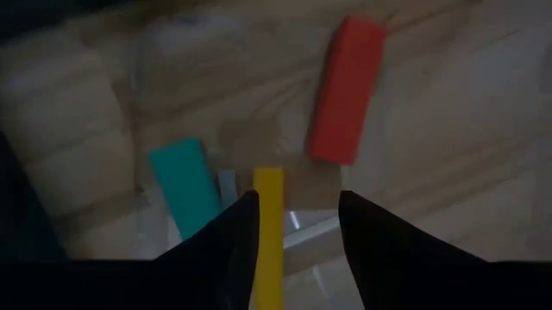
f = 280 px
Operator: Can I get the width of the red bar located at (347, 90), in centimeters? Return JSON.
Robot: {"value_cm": 3}
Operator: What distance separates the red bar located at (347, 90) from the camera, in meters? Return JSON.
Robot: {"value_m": 0.15}
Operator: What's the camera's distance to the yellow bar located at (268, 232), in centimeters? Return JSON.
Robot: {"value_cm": 13}
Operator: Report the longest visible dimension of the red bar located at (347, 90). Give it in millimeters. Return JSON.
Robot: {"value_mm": 79}
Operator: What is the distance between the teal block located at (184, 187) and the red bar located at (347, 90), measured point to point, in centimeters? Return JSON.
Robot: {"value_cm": 10}
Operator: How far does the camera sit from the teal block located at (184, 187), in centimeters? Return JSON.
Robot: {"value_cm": 15}
